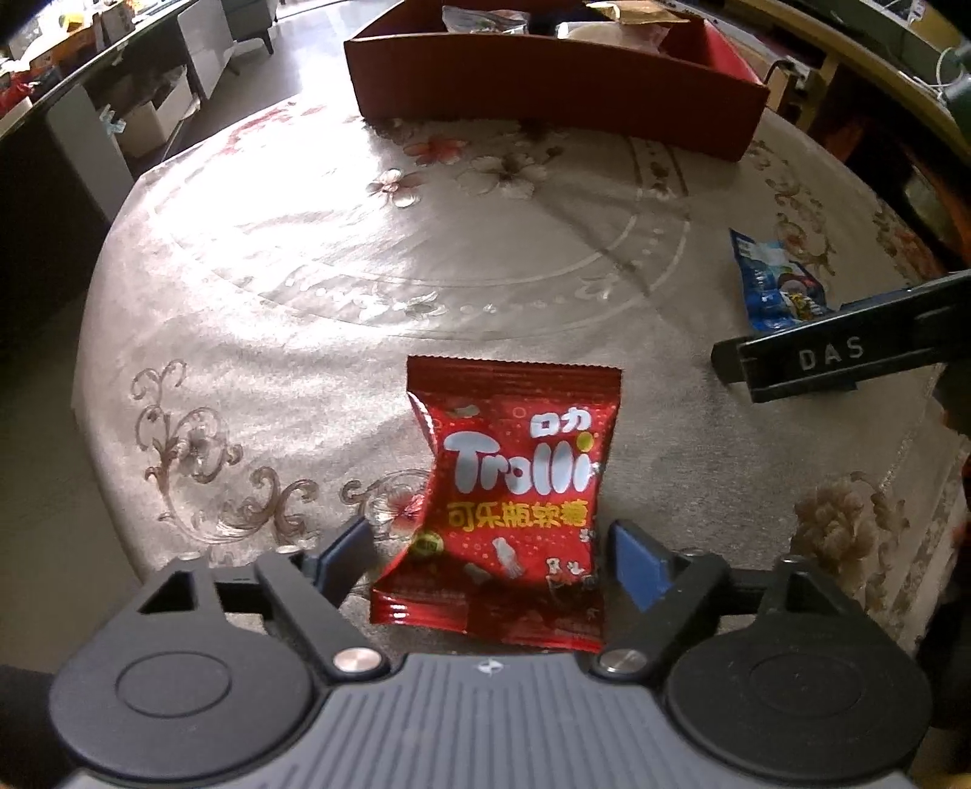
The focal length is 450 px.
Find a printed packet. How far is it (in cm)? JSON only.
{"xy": [497, 562], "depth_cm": 12.6}
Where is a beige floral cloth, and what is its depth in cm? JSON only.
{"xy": [271, 275], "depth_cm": 20.4}
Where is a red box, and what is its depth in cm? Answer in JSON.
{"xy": [696, 97], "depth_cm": 21.0}
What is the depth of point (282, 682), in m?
0.051
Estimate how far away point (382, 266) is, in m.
0.204
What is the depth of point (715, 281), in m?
0.203
